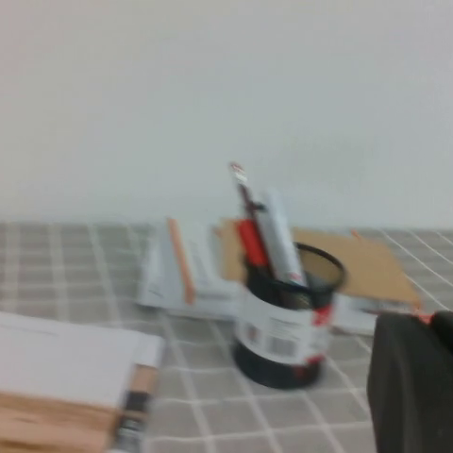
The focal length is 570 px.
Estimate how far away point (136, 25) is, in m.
0.670
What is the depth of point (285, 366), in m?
0.480
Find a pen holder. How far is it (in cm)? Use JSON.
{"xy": [284, 320], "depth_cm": 46.7}
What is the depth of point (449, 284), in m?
0.714
